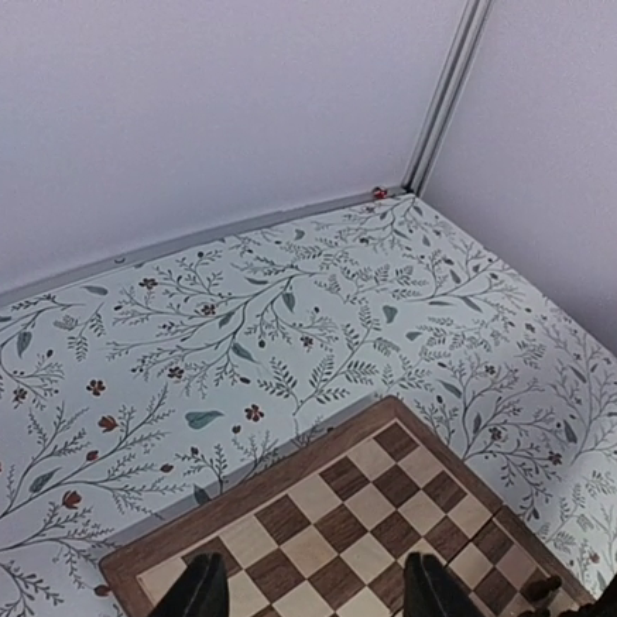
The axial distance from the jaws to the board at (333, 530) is 17.2 centimetres.
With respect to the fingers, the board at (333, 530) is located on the right.
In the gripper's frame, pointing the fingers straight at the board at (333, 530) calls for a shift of 1.3 centimetres right and 18.2 centimetres down.
